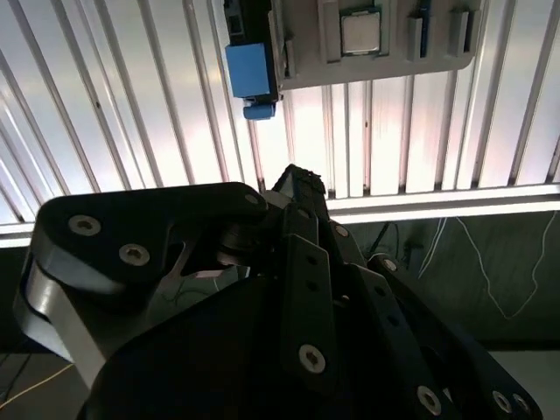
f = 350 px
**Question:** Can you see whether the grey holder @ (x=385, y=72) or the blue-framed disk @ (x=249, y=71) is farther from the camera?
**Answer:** the grey holder

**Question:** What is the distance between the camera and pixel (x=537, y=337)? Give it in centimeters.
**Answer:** 170.8 centimeters

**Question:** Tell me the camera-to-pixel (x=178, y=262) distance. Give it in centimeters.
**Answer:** 9.6 centimeters

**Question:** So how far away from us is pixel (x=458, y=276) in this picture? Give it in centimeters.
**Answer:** 153.3 centimeters

